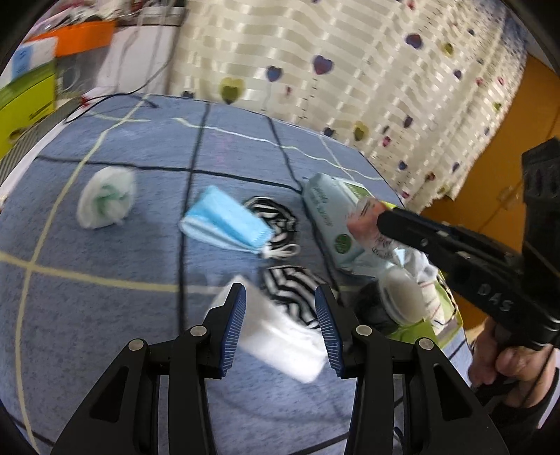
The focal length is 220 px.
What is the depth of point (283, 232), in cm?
22.9
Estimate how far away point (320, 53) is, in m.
0.458
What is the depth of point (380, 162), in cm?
86.1
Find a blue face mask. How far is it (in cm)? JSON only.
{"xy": [224, 221], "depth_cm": 19.8}
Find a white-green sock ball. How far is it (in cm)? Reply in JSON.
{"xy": [105, 198], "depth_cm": 14.0}
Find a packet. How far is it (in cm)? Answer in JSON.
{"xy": [364, 224], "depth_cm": 15.6}
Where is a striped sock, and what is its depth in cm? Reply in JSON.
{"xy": [291, 287], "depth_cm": 17.6}
